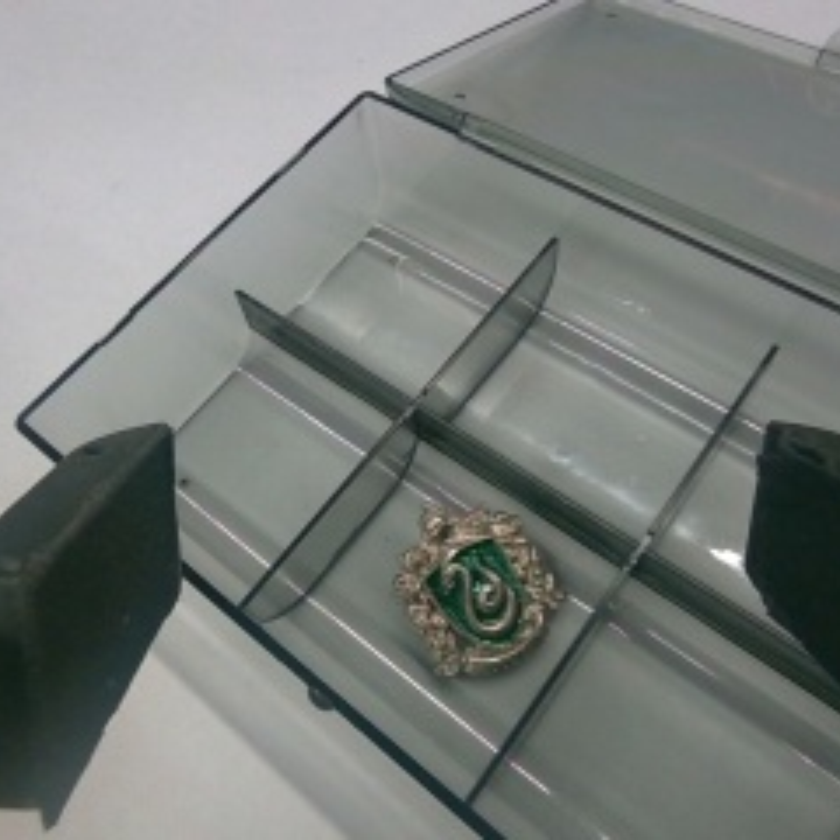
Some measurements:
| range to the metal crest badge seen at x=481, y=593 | 167 mm |
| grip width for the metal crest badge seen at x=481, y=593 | 31 mm |
